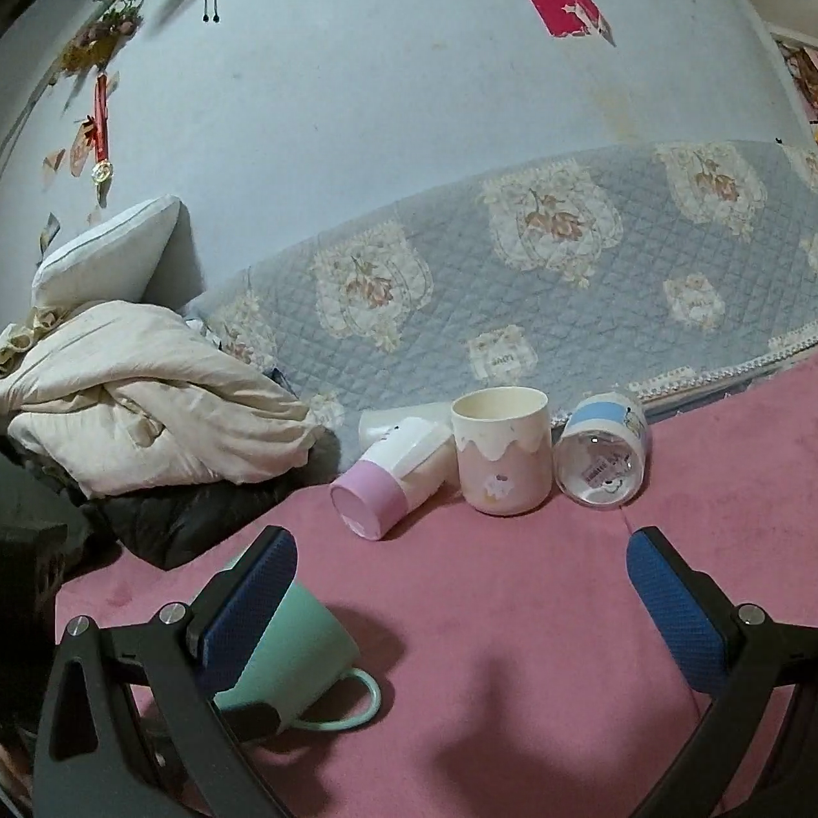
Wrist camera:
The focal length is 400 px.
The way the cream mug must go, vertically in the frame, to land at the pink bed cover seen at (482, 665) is down.
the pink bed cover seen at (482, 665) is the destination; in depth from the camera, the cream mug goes closer
